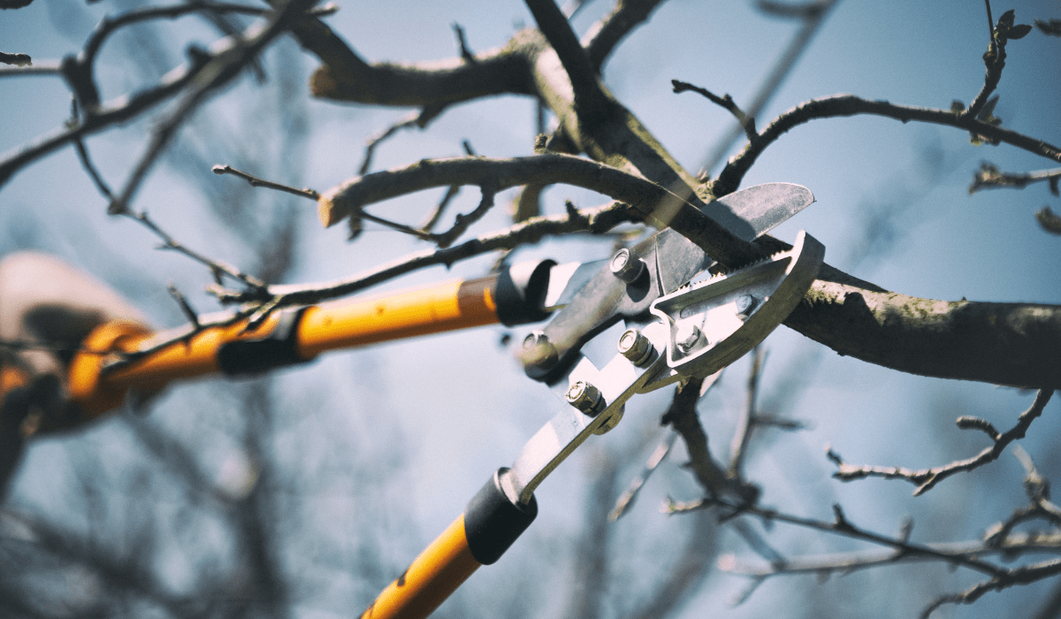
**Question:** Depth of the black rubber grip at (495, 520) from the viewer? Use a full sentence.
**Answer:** As far as I can tell, the black rubber grip at (495, 520) is 39.7 cm from the camera.

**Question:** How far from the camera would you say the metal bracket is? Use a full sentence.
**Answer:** The metal bracket lies at roughly 34.9 cm from the camera.

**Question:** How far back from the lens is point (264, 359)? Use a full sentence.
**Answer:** The z-distance from the camera to point (264, 359) is 56.1 cm.

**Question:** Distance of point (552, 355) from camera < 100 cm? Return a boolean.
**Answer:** true

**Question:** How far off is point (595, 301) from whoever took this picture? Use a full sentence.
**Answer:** The range from the camera to point (595, 301) is 43.0 cm.

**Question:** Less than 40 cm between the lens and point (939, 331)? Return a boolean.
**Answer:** true

